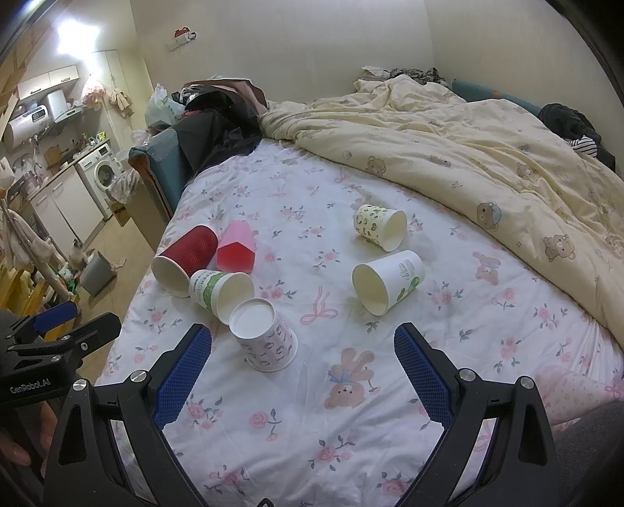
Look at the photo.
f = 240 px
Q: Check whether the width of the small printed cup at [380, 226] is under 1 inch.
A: nope
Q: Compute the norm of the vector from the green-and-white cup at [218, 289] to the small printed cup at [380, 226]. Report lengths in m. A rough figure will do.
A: 0.25 meters
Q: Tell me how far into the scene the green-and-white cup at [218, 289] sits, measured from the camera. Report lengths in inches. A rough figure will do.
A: It's roughly 11 inches from the lens.
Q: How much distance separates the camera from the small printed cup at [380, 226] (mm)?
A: Somewhere near 348 millimeters.
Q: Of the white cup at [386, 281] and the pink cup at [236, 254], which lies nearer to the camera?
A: The white cup, it seems.
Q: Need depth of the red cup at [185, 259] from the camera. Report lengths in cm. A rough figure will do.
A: Approximately 34 centimeters.
